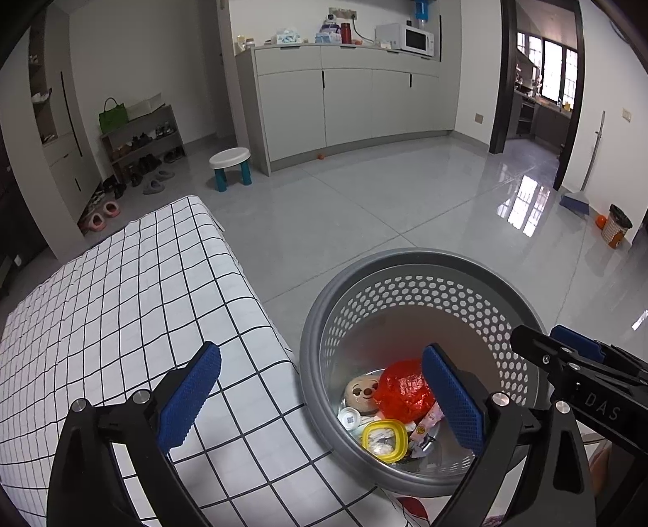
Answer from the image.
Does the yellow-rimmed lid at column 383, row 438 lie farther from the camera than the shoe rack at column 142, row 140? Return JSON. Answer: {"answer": false}
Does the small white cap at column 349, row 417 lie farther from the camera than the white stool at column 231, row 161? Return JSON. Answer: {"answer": false}
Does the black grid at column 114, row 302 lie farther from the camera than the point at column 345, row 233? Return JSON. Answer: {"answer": false}
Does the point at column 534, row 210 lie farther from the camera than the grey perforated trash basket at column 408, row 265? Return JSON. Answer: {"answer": true}
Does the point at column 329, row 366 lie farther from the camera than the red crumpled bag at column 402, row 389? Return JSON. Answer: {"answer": false}
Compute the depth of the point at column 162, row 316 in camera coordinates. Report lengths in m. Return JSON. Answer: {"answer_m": 0.26}
